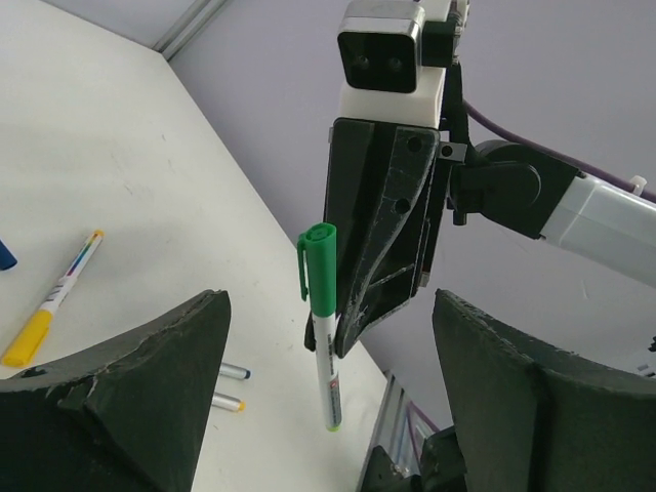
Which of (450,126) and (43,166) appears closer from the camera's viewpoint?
(450,126)

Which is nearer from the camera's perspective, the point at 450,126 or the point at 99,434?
the point at 99,434

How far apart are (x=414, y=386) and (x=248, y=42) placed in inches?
27.03

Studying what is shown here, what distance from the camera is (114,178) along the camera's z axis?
0.42 m

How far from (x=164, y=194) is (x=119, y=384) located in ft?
1.44

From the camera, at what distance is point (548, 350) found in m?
0.09

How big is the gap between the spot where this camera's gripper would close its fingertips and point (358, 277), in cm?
4.6

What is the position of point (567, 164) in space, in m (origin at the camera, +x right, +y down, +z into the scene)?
(0.160, -0.057, 0.267)

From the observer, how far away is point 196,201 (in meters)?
0.52

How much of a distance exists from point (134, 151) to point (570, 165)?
44.7cm

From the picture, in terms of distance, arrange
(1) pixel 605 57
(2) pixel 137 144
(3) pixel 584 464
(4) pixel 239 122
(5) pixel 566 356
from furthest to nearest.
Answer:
(4) pixel 239 122, (1) pixel 605 57, (2) pixel 137 144, (5) pixel 566 356, (3) pixel 584 464

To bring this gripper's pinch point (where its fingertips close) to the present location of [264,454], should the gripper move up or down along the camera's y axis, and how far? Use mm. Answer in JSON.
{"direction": "down", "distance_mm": 171}

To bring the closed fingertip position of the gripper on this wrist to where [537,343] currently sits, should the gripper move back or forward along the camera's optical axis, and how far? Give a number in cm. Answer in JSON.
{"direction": "back", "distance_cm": 5.7}

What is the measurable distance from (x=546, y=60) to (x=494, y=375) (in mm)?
627

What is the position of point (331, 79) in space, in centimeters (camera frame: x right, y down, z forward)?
(0.5, -28.8, 67.6)

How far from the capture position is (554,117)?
1.889 feet

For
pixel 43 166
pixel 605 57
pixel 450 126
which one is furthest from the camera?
pixel 605 57

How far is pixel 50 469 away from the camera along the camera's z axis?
0.199 ft

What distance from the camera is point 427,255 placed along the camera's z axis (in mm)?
240

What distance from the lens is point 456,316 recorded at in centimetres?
11.8

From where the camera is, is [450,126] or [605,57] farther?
[605,57]

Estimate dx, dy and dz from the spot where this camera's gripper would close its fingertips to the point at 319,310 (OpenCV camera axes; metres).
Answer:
(-0.004, 0.007, 0.017)

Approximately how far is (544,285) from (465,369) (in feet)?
2.02

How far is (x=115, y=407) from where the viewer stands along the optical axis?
73 millimetres

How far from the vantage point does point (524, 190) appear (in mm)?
263

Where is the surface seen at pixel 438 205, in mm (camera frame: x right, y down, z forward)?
(64, -26, 236)

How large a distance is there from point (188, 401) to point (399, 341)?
0.66 metres
